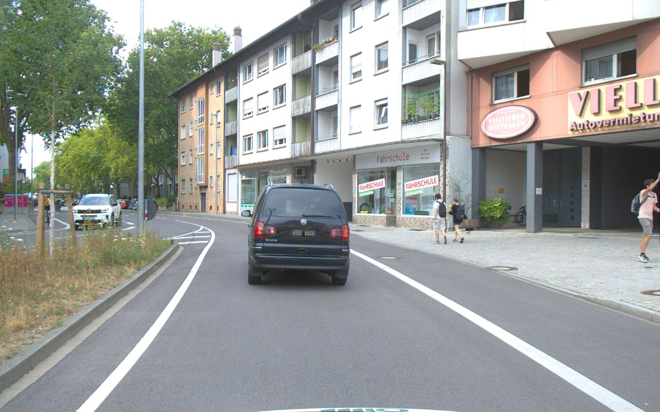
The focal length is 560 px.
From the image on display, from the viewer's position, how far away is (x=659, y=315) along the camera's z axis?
7.96m

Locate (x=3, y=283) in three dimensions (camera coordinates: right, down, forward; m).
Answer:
(-4.20, 0.98, 7.02)

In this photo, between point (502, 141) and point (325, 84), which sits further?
point (325, 84)

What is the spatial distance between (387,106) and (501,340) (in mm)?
25411

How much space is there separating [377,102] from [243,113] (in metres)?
19.6

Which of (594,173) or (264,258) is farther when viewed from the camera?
(594,173)

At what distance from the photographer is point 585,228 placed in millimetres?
23512

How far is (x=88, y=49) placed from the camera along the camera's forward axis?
10.3 metres

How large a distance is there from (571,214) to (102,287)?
2273cm

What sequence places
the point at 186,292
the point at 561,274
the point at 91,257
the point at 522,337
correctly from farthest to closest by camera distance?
the point at 561,274, the point at 91,257, the point at 186,292, the point at 522,337

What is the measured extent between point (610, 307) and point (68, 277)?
8.29 meters

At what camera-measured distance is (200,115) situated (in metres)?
55.4

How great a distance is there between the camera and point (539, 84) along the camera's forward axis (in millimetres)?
22126

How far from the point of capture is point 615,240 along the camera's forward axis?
18.2 metres

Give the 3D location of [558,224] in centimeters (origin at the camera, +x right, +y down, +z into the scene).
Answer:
(1043, 96, 2594)

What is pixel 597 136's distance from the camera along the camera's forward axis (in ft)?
69.7

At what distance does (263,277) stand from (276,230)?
0.88 meters

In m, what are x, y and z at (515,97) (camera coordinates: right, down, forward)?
(7.59, -4.21, 23.33)

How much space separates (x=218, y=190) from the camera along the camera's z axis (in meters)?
51.2

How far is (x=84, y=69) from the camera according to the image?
10463mm

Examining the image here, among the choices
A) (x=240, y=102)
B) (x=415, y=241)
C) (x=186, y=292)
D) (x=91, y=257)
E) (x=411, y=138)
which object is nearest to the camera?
(x=186, y=292)

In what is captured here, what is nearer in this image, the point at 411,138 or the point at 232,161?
the point at 411,138

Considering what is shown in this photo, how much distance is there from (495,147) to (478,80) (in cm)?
318
